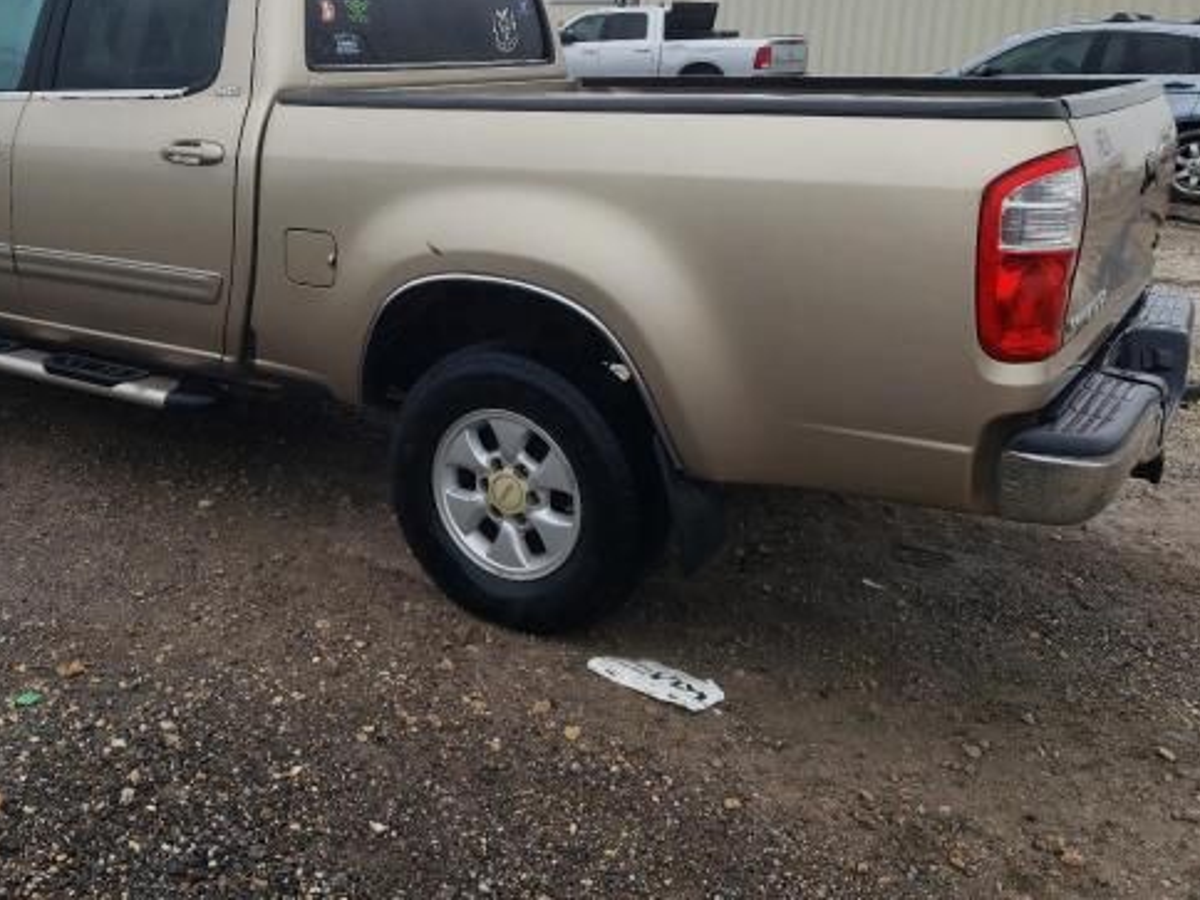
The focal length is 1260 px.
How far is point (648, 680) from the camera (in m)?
3.184
